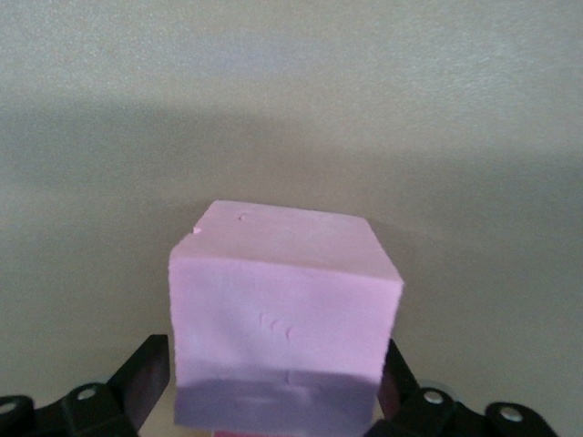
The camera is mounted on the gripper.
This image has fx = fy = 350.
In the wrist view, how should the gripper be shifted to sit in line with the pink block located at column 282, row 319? 0.01 m to the right, 0.04 m up
